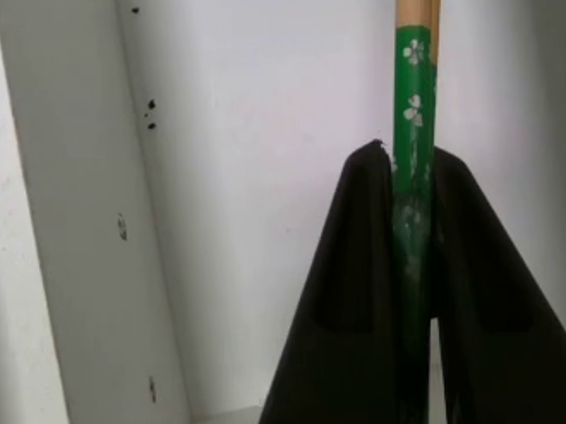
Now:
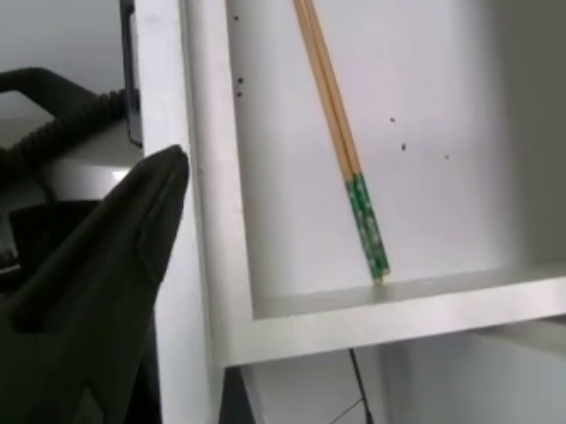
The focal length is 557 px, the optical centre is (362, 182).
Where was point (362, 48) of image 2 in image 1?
[321, 39]
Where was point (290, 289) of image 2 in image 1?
[242, 404]
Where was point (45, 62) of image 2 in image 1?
out of view
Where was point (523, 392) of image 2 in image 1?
out of view
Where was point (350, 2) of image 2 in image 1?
out of view
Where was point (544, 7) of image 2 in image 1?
out of view
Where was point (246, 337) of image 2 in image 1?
out of view
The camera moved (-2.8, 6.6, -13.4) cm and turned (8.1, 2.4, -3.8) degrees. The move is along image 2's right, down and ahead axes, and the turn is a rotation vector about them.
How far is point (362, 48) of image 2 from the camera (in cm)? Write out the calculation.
Match in image 1: (321, 39)
Lens distortion: small
With the camera's turn undone = (321, 39) rotated by (-8.1, -2.4, 3.8) degrees = (306, 117)
Shift in y = 117 - 48 = 69 px
Pixels from centre = 117 - 182 = -65 px
Depth = (focal length * move down - pixels from centre * move ahead) / shift = (557 * 6.6 - (-65) * (-13.4)) / 69 = (3676.2 - 871) / 69 = 2805.2 / 69 = 40.7 cm
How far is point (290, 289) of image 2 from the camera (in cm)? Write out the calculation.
Match in image 1: (242, 404)
Lens distortion: small
With the camera's turn undone = (242, 404) rotated by (-8.1, -2.4, 3.8) degrees = (190, 494)
Shift in y = 494 - 289 = 205 px
Pixels from centre = 494 - 182 = 312 px
Depth = (focal length * move down - pixels from centre * move ahead) / shift = (557 * 6.6 - 312 * (-13.4)) / 205 = (3676.2 - (-4180.8)) / 205 = 7857 / 205 = 38.3 cm
